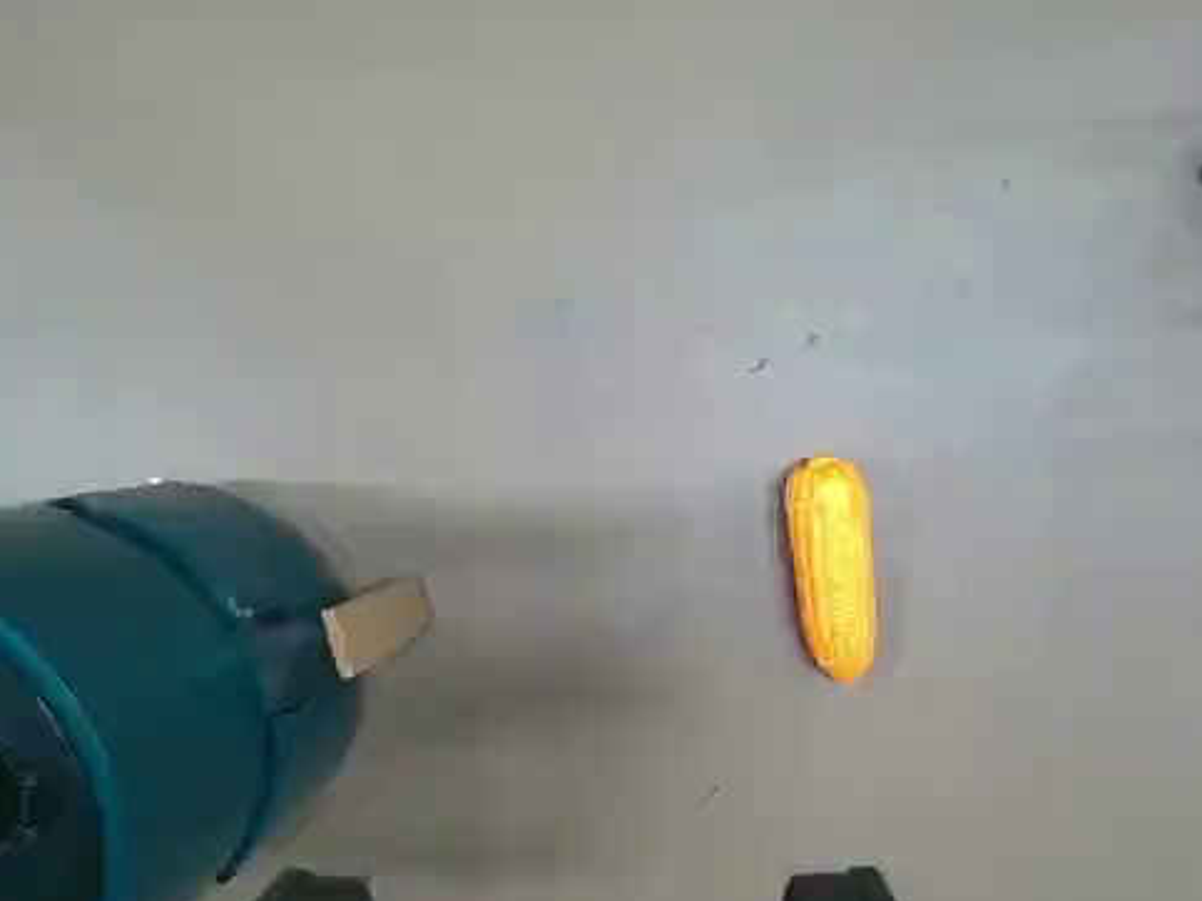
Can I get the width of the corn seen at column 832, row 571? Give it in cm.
Approx. 4.5 centimetres.
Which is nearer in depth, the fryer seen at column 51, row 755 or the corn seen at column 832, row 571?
The fryer.
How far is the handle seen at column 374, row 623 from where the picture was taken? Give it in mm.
Approx. 515 millimetres.
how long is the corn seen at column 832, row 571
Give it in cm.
Approx. 13.2 centimetres.
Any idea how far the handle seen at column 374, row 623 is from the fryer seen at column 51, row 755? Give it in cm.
Approx. 18.9 centimetres.
